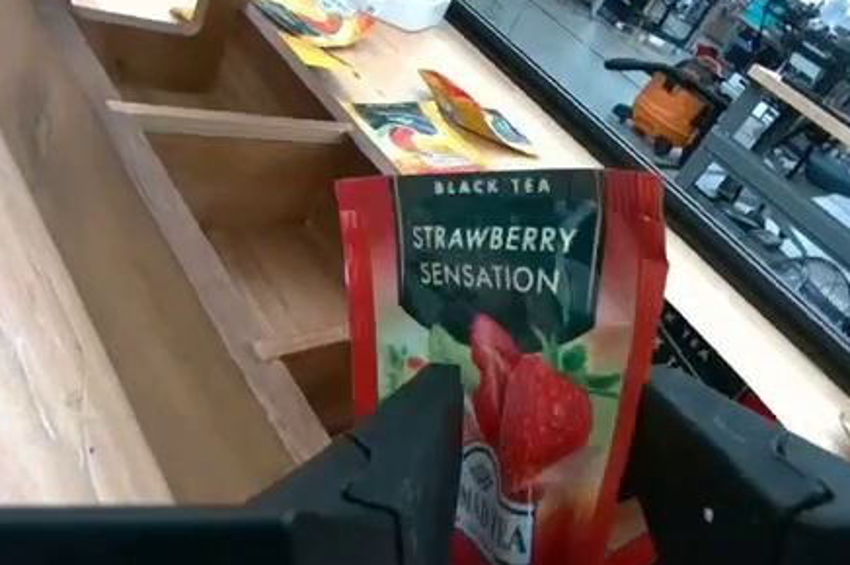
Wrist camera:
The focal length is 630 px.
how far left or right do the fingers have to go to be in line with the red tea packet located at 507,260
Left 0.7 cm
Please report the up or down distance, in the wrist camera image, between the gripper's pointing line and the red tea packet located at 507,260.
Up 2.5 cm
Tell me how far into the scene the red tea packet located at 507,260 sits, measured from the camera.
~9.1 cm
